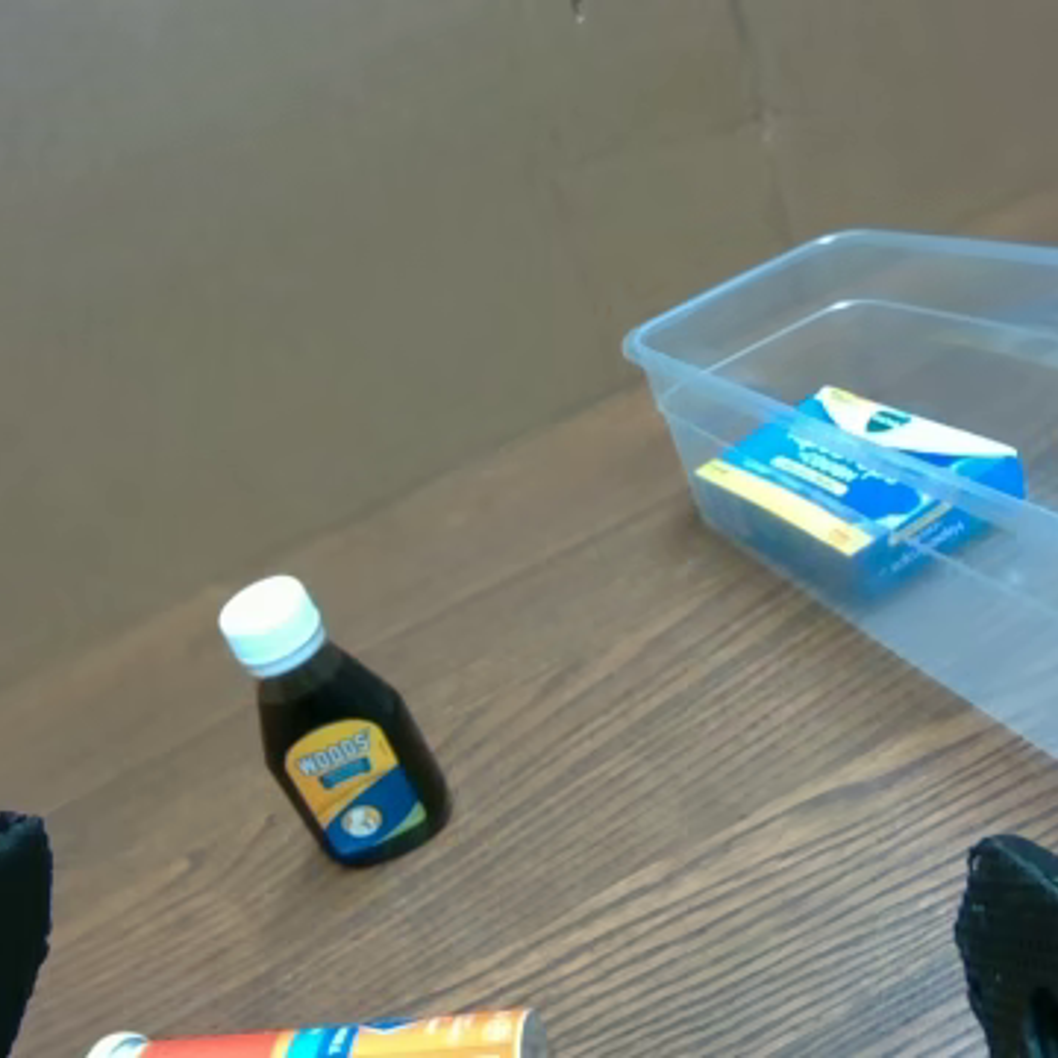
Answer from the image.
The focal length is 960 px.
Teleop here, how wide is the bottle near (354,765) so I can set the jaws?
Approx. 4.8 cm
Estimate depth: the bottle near (354,765).
Approx. 32.6 cm
